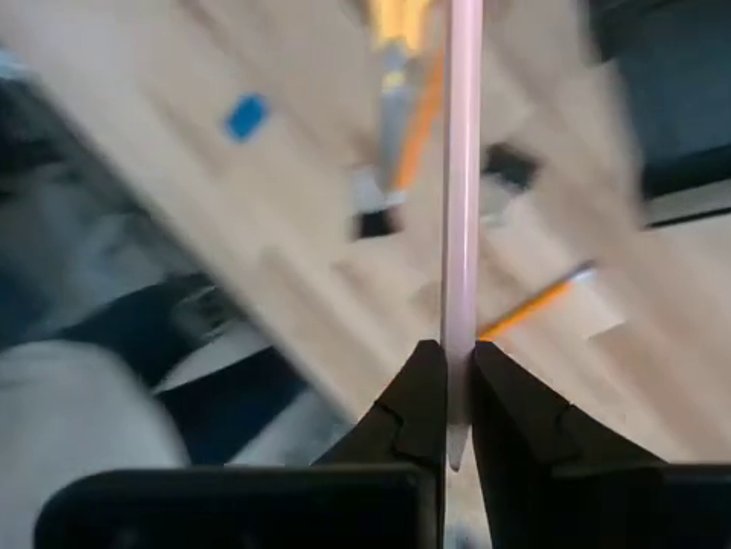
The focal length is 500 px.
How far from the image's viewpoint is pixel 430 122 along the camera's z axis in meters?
0.320

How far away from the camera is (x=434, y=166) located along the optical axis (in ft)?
1.097

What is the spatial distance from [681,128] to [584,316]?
13.8 cm

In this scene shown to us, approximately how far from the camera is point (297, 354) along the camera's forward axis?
0.535m

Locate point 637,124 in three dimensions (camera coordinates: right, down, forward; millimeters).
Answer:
(148, -82, 254)

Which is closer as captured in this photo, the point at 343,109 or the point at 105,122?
the point at 343,109

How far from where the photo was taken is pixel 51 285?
2173mm

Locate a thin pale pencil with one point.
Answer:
[459, 182]

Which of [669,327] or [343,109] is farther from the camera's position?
[343,109]

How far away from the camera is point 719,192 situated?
248mm

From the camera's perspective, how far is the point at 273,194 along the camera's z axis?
0.433m

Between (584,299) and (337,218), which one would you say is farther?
(337,218)

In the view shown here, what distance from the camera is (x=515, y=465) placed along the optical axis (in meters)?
0.067

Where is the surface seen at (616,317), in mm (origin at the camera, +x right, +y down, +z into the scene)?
(169, 29, 318)

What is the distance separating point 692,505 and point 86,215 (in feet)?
8.734

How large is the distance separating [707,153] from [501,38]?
0.127 metres

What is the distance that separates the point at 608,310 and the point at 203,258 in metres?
0.399

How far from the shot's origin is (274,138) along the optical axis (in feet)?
1.309
